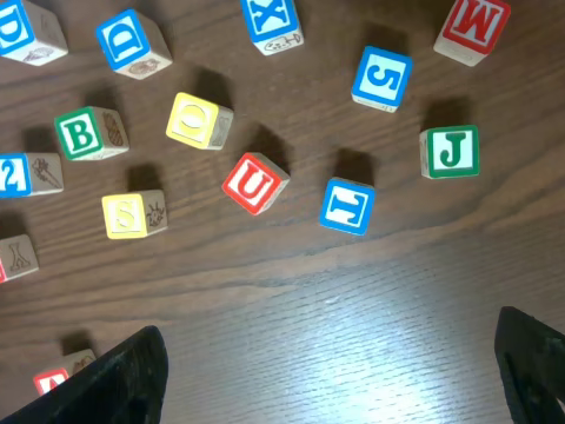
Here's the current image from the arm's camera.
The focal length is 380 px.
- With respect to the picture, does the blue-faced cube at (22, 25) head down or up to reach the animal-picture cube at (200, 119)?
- down
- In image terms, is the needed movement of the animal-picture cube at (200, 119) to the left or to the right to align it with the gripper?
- right
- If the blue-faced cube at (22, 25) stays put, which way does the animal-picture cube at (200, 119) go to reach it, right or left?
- left
